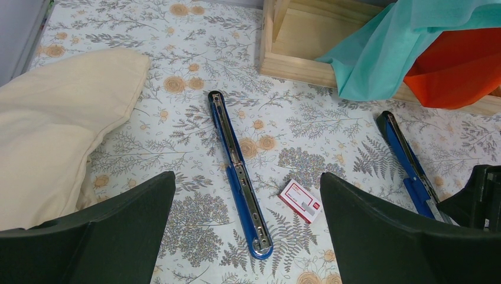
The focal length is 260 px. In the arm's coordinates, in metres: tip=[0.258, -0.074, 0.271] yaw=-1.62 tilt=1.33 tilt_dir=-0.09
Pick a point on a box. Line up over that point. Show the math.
Box: pixel (301, 201)
Spot straight below the gripper: (219, 232)
Error right in the image: about 0.130 m
Error up in the image: about 0.050 m
Image right, in the arm's axes = (cos(yaw), sin(yaw)) = (cos(-1.62), sin(-1.62)) = (-0.049, -0.999)
Image up, in the arm's axes = (-sin(yaw), cos(yaw)) = (0.999, -0.049)
Move = error right * image right + error up * image up = 0.130 * (-0.049, -0.999) + 0.050 * (0.999, -0.049) = (0.044, -0.132) m
New position = tip + move = (0.258, -0.074) + (0.044, -0.132) = (0.302, -0.206) m
Distance to move = sqrt(0.044^2 + (-0.132)^2) = 0.139 m
Lined up already (within 0.02 m)? 0.139 >= 0.02, so no
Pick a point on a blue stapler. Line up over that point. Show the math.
Blue stapler: pixel (418, 184)
Spot straight below the gripper: (219, 232)
Error right in the image: about 0.353 m
Error up in the image: about 0.086 m
Image right, in the arm's axes = (cos(yaw), sin(yaw)) = (cos(-1.62), sin(-1.62)) = (-0.049, -0.999)
Image up, in the arm's axes = (-sin(yaw), cos(yaw)) = (0.999, -0.049)
Move = error right * image right + error up * image up = 0.353 * (-0.049, -0.999) + 0.086 * (0.999, -0.049) = (0.069, -0.357) m
New position = tip + move = (0.258, -0.074) + (0.069, -0.357) = (0.327, -0.431) m
Distance to move = sqrt(0.069^2 + (-0.357)^2) = 0.364 m
Lined up already (within 0.02 m)? 0.364 >= 0.02, so no
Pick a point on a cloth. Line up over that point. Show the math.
Cloth: pixel (371, 59)
Spot straight below the gripper: (219, 232)
Error right in the image: about 0.244 m
Error up in the image: about 0.283 m
Image right, in the arm's axes = (cos(yaw), sin(yaw)) = (cos(-1.62), sin(-1.62)) = (-0.049, -0.999)
Image up, in the arm's axes = (-sin(yaw), cos(yaw)) = (0.999, -0.049)
Move = error right * image right + error up * image up = 0.244 * (-0.049, -0.999) + 0.283 * (0.999, -0.049) = (0.271, -0.258) m
New position = tip + move = (0.258, -0.074) + (0.271, -0.258) = (0.529, -0.332) m
Distance to move = sqrt(0.271^2 + (-0.258)^2) = 0.374 m
Lined up already (within 0.02 m)? 0.374 >= 0.02, so no
